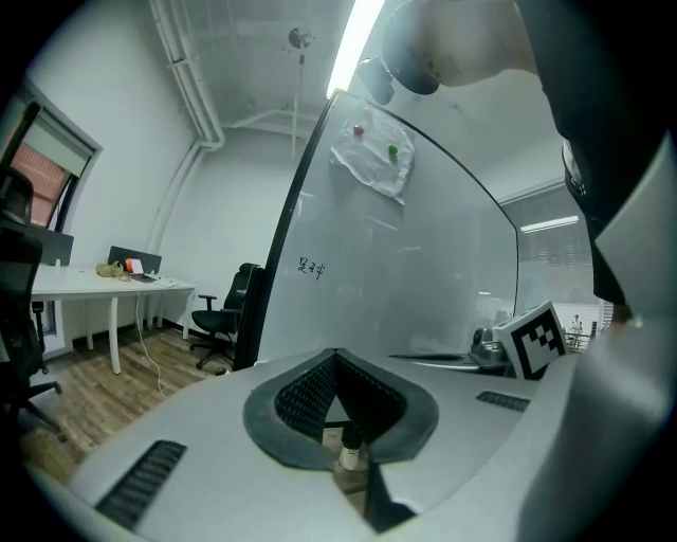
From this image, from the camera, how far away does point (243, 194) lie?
79.12 inches

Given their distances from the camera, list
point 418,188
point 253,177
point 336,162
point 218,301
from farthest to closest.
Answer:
point 253,177 → point 218,301 → point 418,188 → point 336,162

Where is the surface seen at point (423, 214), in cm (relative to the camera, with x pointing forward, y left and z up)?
(36.9, -22.7, 14.5)

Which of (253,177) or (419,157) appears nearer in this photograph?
(419,157)

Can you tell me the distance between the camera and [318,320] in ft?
0.93

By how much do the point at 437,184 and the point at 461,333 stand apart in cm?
46.6

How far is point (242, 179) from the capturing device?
2009mm

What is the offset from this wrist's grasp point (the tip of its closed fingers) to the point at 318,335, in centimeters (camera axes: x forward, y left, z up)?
(17.2, 3.9, -6.6)

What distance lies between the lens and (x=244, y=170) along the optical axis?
79.45 inches

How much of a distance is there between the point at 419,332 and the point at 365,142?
490 mm

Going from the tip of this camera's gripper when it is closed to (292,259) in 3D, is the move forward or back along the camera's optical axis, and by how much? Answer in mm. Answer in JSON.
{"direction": "forward", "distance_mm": 165}

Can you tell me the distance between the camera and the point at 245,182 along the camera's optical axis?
2021 mm

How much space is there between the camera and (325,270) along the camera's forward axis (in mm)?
290

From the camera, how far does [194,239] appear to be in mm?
1780

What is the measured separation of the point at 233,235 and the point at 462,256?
2406 millimetres

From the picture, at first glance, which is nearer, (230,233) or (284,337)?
(284,337)

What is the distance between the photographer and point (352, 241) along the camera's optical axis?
30.8 cm

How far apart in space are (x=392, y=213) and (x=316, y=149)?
0.22m

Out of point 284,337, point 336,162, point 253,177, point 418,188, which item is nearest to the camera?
point 284,337

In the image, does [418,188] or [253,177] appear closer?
[418,188]

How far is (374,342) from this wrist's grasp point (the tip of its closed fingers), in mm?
239

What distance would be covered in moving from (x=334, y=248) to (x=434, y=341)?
14.15 inches

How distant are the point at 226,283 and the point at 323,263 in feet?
7.08

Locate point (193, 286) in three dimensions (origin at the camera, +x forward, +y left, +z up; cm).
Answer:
(170.7, 190.1, -21.2)

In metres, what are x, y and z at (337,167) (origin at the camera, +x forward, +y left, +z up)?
(0.306, -0.005, 0.219)

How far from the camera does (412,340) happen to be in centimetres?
34.4

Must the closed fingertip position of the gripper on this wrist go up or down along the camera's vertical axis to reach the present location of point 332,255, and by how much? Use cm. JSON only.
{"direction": "up", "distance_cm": 8.1}
